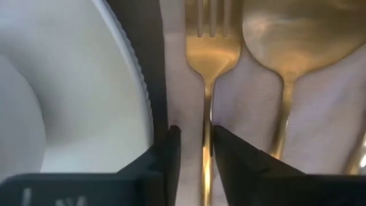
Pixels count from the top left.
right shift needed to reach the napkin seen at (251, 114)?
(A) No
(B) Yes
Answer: (B)
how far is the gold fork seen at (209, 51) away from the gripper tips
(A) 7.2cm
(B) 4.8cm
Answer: (B)
